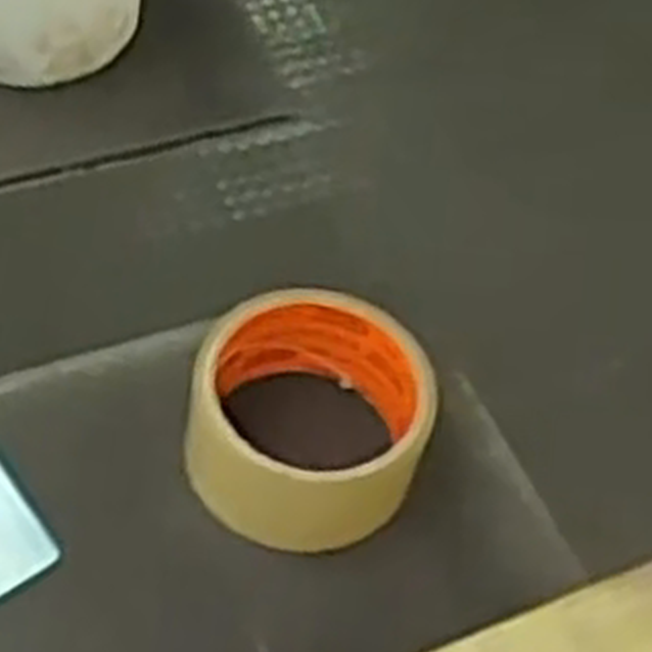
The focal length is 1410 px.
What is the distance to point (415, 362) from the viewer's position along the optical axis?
0.548 m

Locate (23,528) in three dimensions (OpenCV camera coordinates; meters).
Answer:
(-0.113, 0.076, 0.529)

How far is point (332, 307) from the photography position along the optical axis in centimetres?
55.7

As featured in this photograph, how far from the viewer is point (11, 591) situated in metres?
0.516

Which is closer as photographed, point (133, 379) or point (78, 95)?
point (133, 379)

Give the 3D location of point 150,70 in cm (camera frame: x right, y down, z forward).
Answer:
(-8.5, -12.3, 66.8)

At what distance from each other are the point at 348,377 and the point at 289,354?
1.11 inches

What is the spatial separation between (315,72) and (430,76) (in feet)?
0.641

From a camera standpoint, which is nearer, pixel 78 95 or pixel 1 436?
pixel 1 436

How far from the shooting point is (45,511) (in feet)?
1.760

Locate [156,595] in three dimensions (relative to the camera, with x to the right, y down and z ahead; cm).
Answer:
(-6.3, 10.0, 52.8)

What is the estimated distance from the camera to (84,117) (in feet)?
2.168

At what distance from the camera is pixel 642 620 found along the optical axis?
1.541 ft

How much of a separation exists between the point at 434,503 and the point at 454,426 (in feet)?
0.110

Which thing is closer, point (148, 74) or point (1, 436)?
point (1, 436)

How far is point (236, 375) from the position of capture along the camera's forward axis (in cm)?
58.0

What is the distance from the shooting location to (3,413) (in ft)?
1.832

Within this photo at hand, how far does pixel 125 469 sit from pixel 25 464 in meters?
0.039

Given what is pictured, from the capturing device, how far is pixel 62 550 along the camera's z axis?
1.733ft

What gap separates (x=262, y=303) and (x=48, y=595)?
136 mm

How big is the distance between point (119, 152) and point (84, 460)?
0.552 feet
